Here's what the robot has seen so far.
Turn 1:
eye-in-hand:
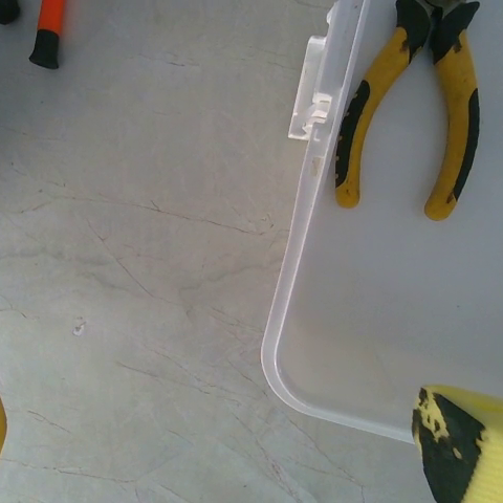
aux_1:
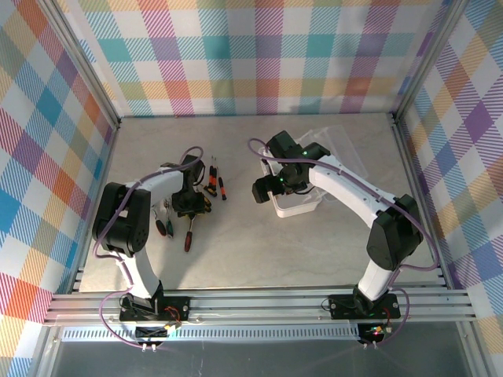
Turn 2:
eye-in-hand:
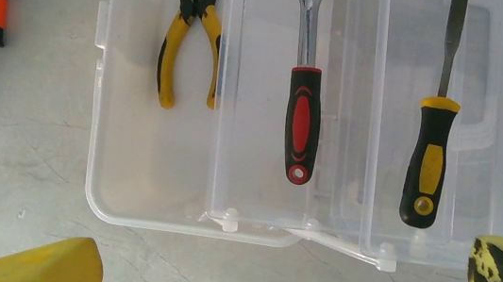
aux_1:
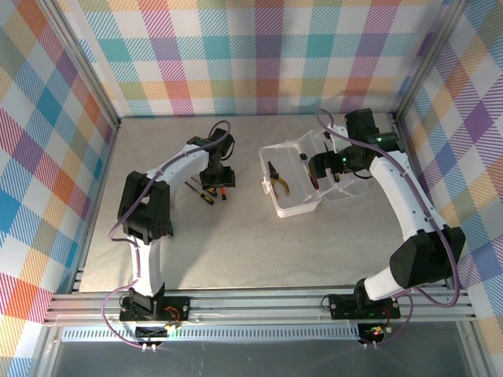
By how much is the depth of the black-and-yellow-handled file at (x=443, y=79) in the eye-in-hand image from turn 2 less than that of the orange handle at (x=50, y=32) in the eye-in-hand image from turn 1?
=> 49 mm
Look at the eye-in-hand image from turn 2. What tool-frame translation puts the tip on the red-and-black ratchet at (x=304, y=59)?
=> right 13 mm, up 7 mm and forward 140 mm
